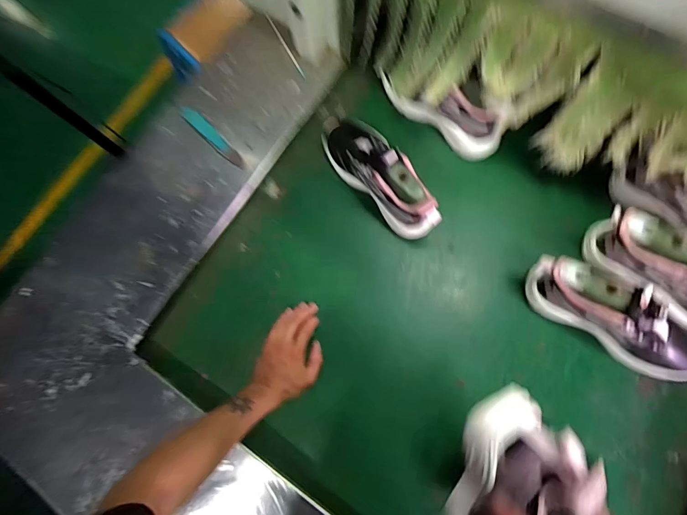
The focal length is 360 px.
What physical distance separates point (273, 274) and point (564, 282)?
0.45 m

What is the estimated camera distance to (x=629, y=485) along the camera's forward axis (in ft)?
1.66

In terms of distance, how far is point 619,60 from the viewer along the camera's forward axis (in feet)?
1.33

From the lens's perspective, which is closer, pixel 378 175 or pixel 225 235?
pixel 378 175

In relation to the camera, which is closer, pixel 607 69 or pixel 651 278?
pixel 607 69

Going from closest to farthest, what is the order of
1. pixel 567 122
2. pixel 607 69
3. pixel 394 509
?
pixel 607 69 < pixel 567 122 < pixel 394 509

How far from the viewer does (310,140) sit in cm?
65.0

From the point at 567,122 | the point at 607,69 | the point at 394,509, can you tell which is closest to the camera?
the point at 607,69

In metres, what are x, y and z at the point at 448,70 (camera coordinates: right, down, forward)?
(0.156, -0.280, 0.536)

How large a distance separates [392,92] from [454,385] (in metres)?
0.52

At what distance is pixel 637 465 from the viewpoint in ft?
1.69

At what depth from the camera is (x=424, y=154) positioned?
0.67m

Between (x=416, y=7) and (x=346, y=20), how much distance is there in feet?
0.44

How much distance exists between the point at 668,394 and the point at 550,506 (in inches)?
13.93

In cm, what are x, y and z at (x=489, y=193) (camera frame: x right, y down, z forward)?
(26.1, -11.4, 64.2)

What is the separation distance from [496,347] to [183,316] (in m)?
0.52

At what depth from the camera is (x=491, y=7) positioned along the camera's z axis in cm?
43.9

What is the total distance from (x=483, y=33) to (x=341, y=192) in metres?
0.32

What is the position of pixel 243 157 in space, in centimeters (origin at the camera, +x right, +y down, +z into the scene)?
(-17.7, -17.8, 63.6)

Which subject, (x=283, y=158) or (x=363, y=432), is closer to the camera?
(x=363, y=432)

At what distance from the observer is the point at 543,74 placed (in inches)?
18.68

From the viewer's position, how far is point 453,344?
587 millimetres

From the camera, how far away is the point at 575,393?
541mm
